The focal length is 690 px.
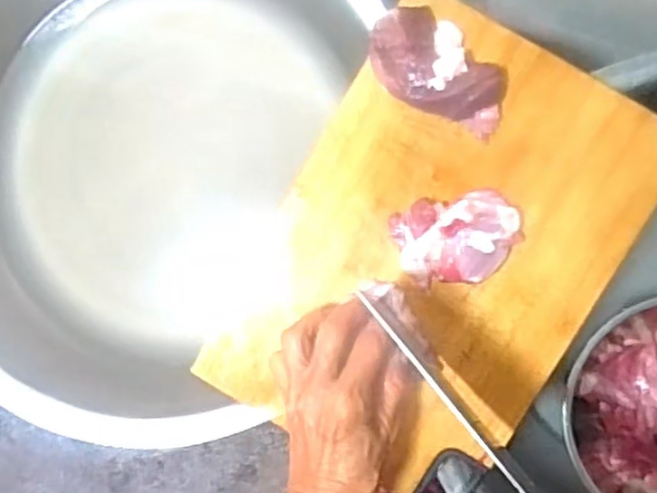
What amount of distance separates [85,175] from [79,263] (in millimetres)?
82

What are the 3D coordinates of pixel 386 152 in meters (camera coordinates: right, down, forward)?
(0.041, -0.067, 0.493)

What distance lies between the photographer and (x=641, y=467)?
0.583 metres

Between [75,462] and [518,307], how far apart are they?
997 mm

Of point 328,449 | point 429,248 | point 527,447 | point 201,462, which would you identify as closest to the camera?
point 328,449

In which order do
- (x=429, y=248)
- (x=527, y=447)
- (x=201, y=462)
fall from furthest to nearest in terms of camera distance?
(x=201, y=462)
(x=527, y=447)
(x=429, y=248)

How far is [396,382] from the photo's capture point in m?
0.463

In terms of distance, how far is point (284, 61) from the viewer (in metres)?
0.599

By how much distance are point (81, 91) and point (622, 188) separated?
1.495ft

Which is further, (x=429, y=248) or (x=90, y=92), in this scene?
(x=90, y=92)

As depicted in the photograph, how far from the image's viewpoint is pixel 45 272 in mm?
635

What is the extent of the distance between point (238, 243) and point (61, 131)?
18.4 cm

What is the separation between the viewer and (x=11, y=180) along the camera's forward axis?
62.1 centimetres

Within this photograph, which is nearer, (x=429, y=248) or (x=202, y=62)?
(x=429, y=248)

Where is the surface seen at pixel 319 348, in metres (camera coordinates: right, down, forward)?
(-0.006, 0.067, 0.450)

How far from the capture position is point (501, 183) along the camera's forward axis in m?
0.485

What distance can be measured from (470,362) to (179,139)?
0.330m

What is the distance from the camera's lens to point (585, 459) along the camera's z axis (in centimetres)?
59.0

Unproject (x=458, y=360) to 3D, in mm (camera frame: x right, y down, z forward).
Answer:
(94, 82, 493)

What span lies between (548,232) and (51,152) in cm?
43.2

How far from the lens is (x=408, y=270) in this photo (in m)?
0.491

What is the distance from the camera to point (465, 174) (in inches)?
19.17

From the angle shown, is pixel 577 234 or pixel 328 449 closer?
pixel 328 449
